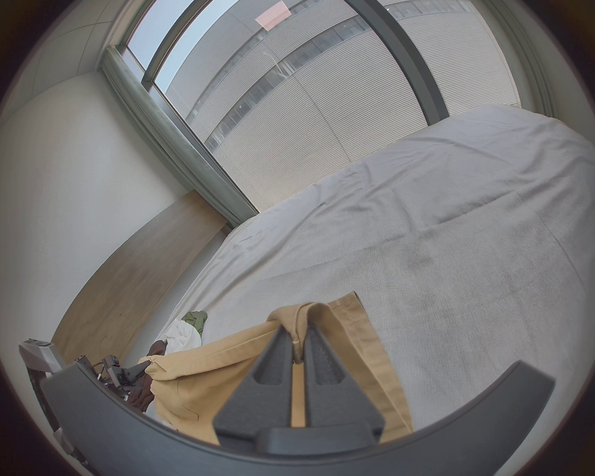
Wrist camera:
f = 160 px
the spot at (231, 127) camera distance - 93.3 cm
the spot at (433, 237) camera distance - 20.3 cm
the spot at (201, 209) camera distance - 113.1 cm
the spot at (247, 161) camera distance - 106.7 cm
the spot at (442, 276) camera distance - 15.8 cm
the spot at (222, 263) camera distance - 77.7 cm
depth to the spot at (168, 300) - 76.9 cm
the spot at (168, 300) ↔ the spot at (247, 161) distance - 105.5 cm
